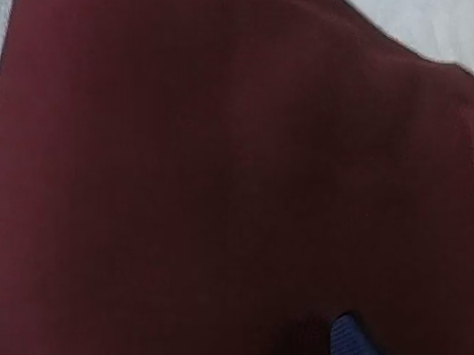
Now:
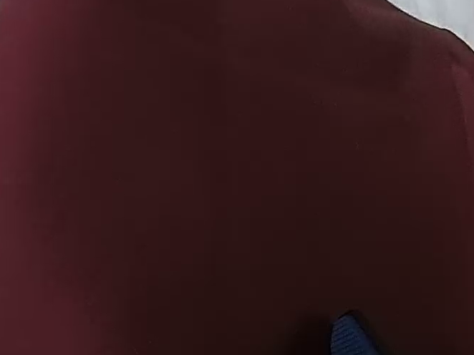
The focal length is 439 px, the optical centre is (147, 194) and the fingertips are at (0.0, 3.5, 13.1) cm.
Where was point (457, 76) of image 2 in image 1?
[467, 119]
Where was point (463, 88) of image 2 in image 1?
[473, 130]
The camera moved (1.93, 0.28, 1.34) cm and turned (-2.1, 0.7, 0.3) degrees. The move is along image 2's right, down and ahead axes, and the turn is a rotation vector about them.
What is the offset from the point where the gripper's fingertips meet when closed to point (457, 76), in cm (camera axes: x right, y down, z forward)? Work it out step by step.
Same point in image 1: (467, 119)
Lens distortion: too large to triangulate
Depth ≈ 17.3 cm
Right of the camera ≈ 15.5 cm
Down from the camera ≈ -5.9 cm
From the fingertips = (right, down, depth) − fingertips = (15.5, -5.9, 17.3) − (0.0, 3.5, 13.1) = (15.5, -9.4, 4.2) cm
Between the fingers? no
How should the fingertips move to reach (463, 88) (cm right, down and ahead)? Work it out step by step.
Same point in image 1: (473, 130)
Lens distortion: too large to triangulate
Depth ≈ 17.3 cm
Right of the camera ≈ 15.9 cm
Down from the camera ≈ -5.3 cm
From the fingertips = (right, down, depth) − fingertips = (15.9, -5.3, 17.3) − (0.0, 3.5, 13.1) = (15.9, -8.8, 4.2) cm
Between the fingers? no
